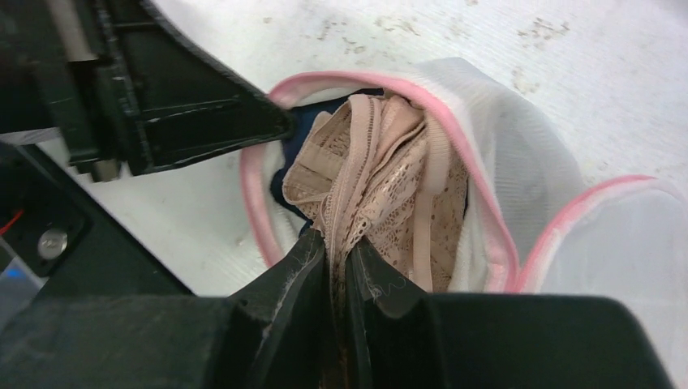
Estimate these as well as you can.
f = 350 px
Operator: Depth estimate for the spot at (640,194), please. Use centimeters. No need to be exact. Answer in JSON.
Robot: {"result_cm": 24}
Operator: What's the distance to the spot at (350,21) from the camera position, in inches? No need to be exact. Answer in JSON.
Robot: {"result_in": 13}
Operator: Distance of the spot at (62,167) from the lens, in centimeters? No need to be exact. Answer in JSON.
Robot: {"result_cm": 36}
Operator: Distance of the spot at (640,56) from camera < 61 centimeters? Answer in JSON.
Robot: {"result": true}
